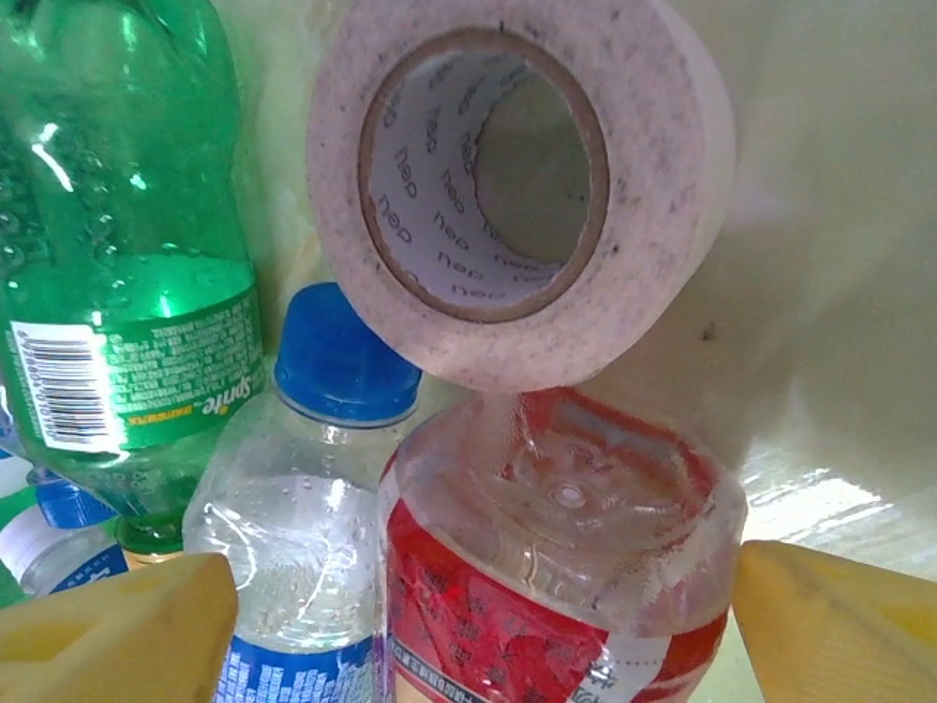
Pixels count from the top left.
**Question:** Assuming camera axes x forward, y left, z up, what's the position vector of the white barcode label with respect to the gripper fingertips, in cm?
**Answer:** (2.7, 8.9, 3.6)

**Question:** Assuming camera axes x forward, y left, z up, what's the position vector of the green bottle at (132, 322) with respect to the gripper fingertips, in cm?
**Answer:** (2.9, 7.5, 4.3)

